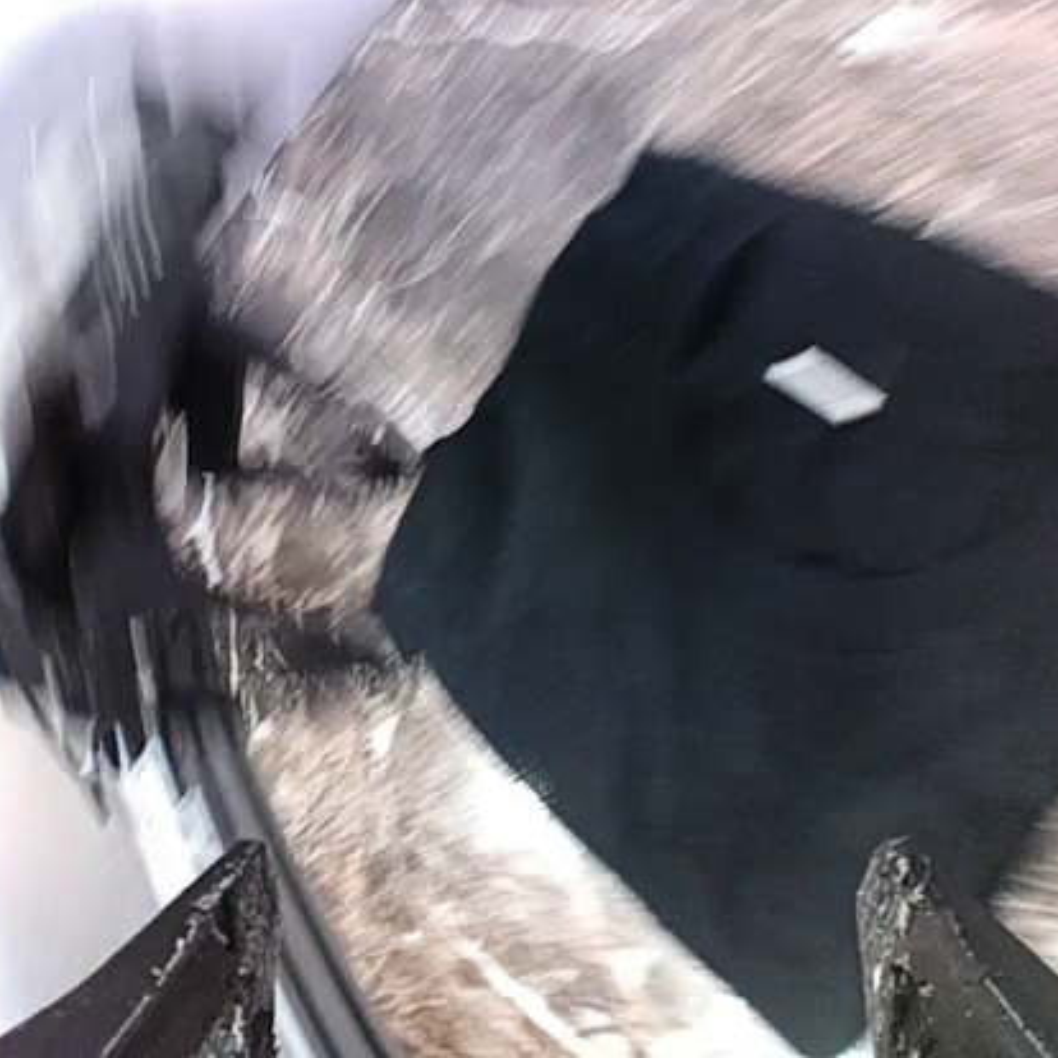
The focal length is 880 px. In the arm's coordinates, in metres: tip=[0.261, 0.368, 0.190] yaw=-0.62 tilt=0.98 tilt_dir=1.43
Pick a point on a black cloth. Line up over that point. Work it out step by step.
Black cloth: at (770, 642)
Going straight down, the gripper lands at: (917, 805)
Error right in the image ≈ -0.046 m
Error up in the image ≈ 0.058 m
Image right, in the arm's axes = (cos(yaw), sin(yaw)) = (cos(-0.62), sin(-0.62)) = (0.814, -0.581)
Image up, in the arm's axes = (-sin(yaw), cos(yaw)) = (0.581, 0.814)
Move = error right * image right + error up * image up = -0.046 * (0.814, -0.581) + 0.058 * (0.581, 0.814) = (-0.004, 0.074) m
New position = tip + move = (0.261, 0.368) + (-0.004, 0.074) = (0.257, 0.442) m
Distance to move = sqrt((-0.004)^2 + 0.074^2) = 0.074 m
Already lined up (within 0.02 m)? 0.074 >= 0.02, so no
